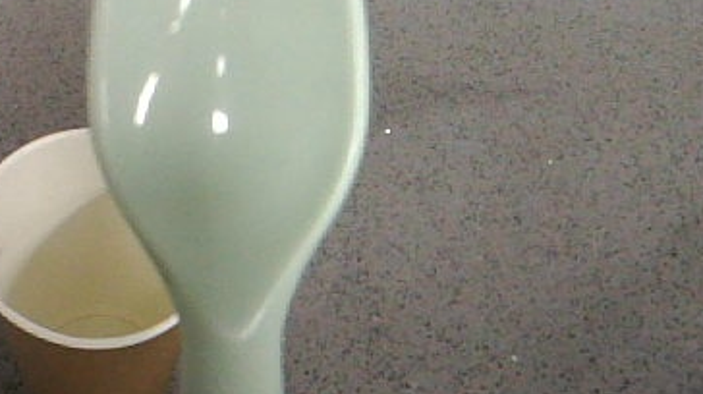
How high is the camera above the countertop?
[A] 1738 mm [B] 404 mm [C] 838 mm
B

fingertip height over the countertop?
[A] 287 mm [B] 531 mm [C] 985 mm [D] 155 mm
A

